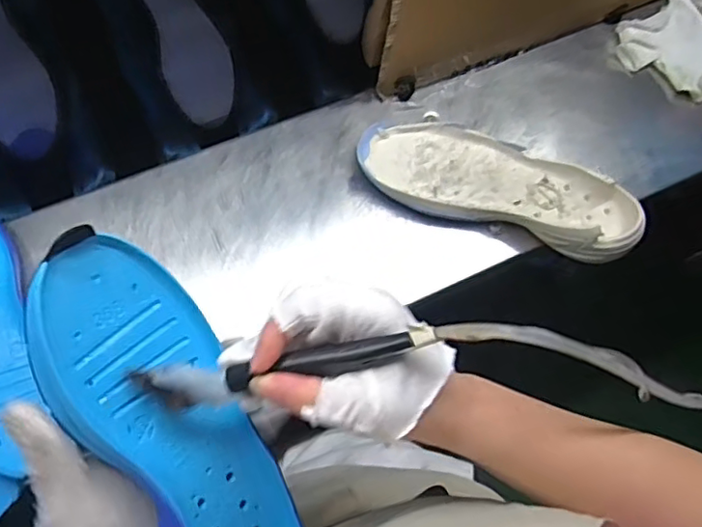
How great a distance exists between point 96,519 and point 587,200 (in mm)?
532

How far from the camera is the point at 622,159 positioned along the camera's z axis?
0.690 meters

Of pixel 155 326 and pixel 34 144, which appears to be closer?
pixel 155 326

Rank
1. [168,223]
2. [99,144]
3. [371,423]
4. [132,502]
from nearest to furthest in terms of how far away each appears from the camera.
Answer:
[371,423] < [132,502] < [168,223] < [99,144]

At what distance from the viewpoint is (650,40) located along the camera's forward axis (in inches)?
29.31

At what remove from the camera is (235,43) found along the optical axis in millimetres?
715

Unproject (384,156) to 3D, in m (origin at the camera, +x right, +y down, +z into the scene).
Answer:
(0.033, -0.111, 0.631)

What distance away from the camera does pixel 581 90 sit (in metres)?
0.732

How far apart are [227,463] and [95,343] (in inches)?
4.45

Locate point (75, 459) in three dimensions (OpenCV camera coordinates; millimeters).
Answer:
(-142, 100, 306)

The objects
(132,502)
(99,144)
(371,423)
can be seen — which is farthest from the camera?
(99,144)

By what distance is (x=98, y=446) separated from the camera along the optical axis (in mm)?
312

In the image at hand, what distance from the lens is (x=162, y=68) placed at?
2.210 ft

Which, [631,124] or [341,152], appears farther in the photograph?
[631,124]

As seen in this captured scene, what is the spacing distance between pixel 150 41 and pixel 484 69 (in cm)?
37.9

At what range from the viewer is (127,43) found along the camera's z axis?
2.245 ft

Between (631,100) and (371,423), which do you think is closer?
(371,423)

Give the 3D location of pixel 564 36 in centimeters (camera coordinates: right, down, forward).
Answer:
(25.5, -27.5, 74.7)

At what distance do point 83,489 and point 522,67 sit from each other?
0.637 meters

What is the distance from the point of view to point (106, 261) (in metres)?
0.323

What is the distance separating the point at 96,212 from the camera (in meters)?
0.590

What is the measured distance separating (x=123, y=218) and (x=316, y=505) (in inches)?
12.94

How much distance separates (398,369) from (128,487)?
170 millimetres
